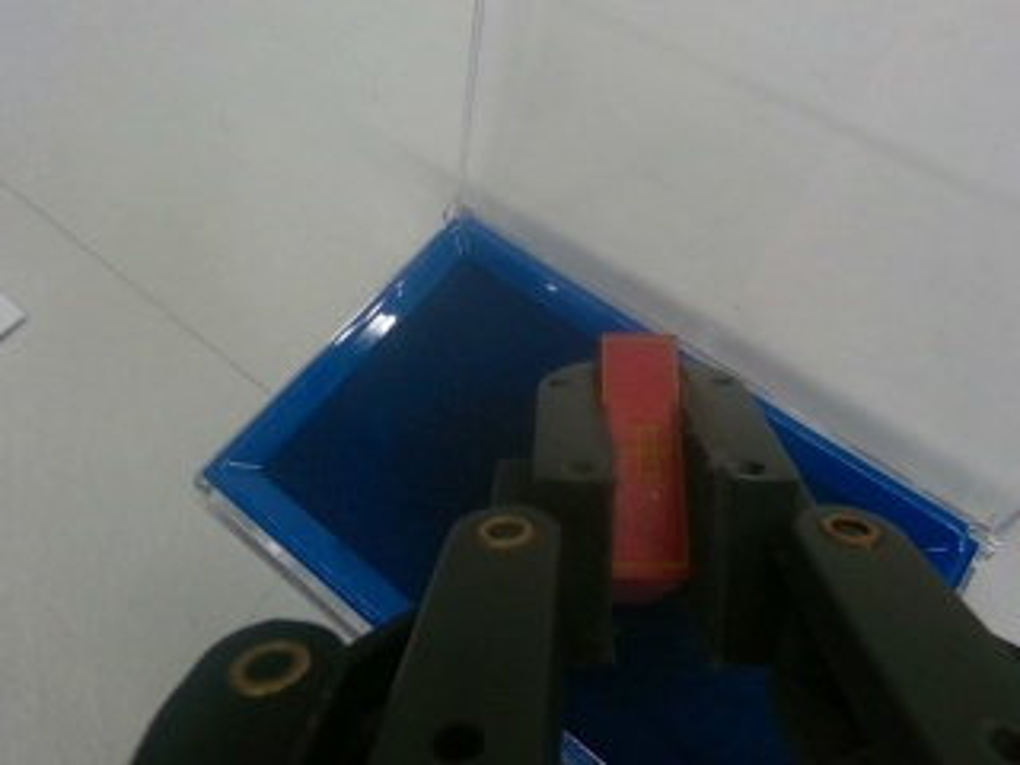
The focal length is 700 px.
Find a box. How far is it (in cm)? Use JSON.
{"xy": [380, 463], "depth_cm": 14.3}
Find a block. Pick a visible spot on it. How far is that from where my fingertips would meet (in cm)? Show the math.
Where the fingertips would meet: at (627, 422), depth ≈ 11.2 cm
Block: at (648, 457), depth ≈ 9.3 cm
Forward = object depth − fingertip depth = 9.3 − 11.2 = -1.9 cm
Right of the fingertips ≈ 0.1 cm
Down from the fingertips ≈ 0.4 cm
Total distance = √(forward² + right² + down²) = √((-1.9)² + 0.1² + 0.4²) = 1.9 cm
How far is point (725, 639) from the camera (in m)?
0.077
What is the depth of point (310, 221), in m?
0.189
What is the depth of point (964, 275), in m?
0.177
